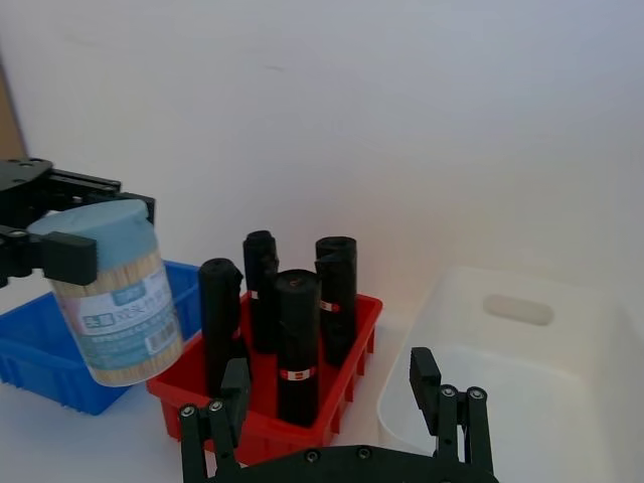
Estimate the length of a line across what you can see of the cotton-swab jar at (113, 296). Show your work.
Real size ≈ 8.6 cm
Edges: (83, 206), (141, 380)
Size in pixels = √((141 - 83)² + (380 - 206)²) = 183 px
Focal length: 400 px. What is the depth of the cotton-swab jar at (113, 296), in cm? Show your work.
Distance = focal length · real size / size in pixels = 400 · 8.6 / 183 = 18.8 cm
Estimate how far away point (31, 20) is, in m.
0.681
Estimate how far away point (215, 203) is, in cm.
67.8
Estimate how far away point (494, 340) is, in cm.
49.7
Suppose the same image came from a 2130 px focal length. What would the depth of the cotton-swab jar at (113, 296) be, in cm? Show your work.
Distance = focal length · real size / size in pixels = 2130 · 8.6 / 183 = 100.1 cm
